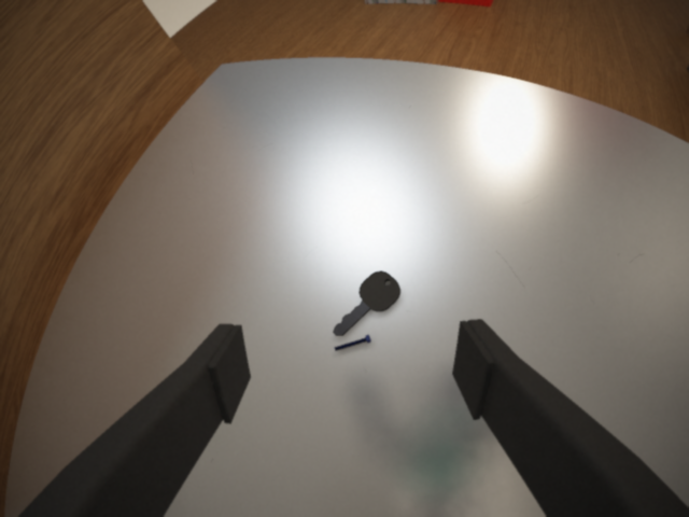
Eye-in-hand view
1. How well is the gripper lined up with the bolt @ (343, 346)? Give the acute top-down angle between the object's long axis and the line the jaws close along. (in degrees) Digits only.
14
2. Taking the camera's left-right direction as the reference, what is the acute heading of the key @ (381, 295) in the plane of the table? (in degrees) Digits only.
41
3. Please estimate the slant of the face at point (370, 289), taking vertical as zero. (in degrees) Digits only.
90
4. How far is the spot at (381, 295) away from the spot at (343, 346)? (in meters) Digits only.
0.039
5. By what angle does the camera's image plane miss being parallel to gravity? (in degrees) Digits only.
60
